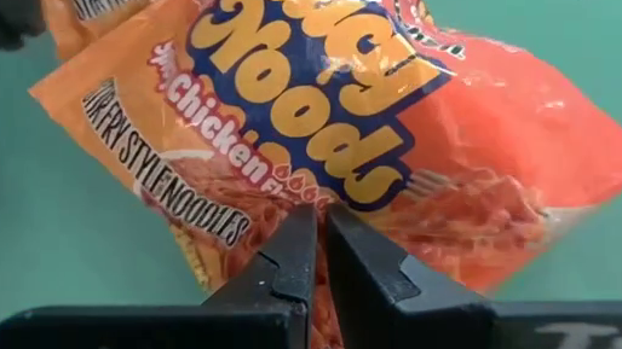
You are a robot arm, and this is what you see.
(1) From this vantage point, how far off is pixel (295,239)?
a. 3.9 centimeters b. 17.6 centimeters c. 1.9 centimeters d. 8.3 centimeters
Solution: d
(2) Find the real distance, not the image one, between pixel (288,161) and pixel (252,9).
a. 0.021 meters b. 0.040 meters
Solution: b
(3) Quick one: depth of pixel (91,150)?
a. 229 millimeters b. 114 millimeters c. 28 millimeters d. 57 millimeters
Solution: b
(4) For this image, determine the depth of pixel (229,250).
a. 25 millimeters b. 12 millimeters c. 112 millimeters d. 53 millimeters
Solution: c
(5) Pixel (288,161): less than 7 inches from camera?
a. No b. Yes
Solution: b
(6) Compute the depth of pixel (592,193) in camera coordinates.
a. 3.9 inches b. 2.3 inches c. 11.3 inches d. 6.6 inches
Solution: a
